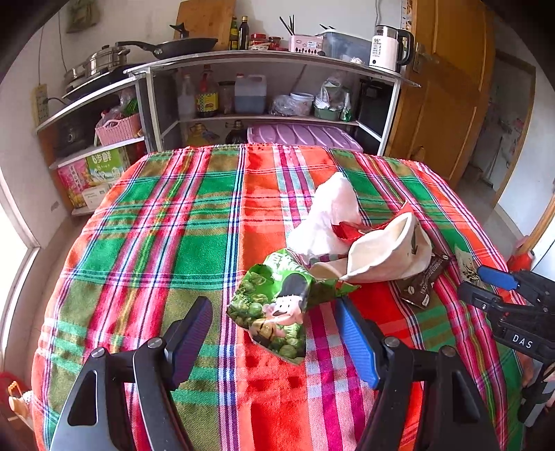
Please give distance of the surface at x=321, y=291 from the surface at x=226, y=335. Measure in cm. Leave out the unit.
6.6
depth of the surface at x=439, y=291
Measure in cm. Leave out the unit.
15.5
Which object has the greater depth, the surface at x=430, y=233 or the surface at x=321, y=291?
surface at x=430, y=233
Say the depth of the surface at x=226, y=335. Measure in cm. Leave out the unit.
12.5
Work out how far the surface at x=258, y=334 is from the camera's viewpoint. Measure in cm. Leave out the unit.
9.7
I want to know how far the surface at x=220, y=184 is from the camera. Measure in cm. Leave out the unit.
24.4
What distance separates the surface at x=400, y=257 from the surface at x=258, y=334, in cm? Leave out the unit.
9.1
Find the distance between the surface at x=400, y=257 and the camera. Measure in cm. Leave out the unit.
11.1
